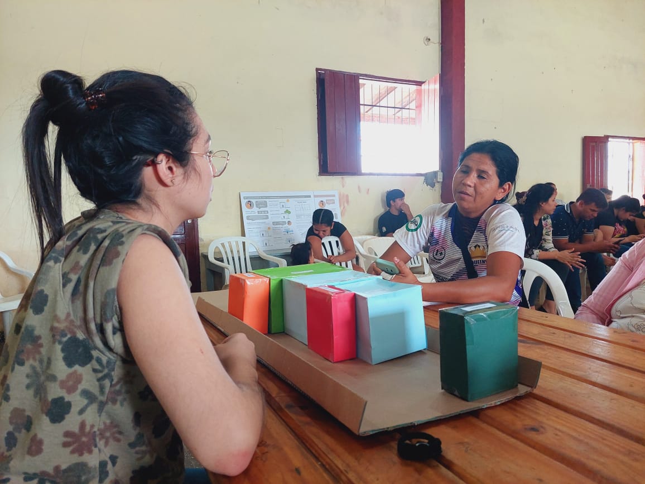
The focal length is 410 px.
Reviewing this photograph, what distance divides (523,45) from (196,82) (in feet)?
13.5

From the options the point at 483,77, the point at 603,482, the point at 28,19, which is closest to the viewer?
the point at 603,482

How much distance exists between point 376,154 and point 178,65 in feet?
7.36

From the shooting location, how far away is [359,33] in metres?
4.33

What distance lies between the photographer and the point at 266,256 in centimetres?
362

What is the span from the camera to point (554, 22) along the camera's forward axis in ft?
17.8

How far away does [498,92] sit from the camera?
507 centimetres

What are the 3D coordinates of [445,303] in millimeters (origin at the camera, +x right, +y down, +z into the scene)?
(392, 195, 1312)

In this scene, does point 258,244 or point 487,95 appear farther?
point 487,95

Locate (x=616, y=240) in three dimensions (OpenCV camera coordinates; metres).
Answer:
(2.76, -0.01, 3.86)

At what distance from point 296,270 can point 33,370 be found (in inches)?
26.5

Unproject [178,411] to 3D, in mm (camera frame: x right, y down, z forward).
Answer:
(-172, 202, 492)

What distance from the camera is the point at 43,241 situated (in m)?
0.70

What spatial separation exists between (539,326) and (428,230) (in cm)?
77

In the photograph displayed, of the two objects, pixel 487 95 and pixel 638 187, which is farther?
pixel 638 187

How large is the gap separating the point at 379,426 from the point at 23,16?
4.08m

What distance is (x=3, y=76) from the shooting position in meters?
3.16

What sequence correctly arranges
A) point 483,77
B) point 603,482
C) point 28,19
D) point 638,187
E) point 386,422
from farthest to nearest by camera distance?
point 638,187 → point 483,77 → point 28,19 → point 386,422 → point 603,482

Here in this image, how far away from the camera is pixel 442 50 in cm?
472

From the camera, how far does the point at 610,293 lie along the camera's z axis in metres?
1.40

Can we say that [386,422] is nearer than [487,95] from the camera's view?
Yes

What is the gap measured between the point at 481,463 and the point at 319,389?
0.24 meters

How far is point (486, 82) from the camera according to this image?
499 cm
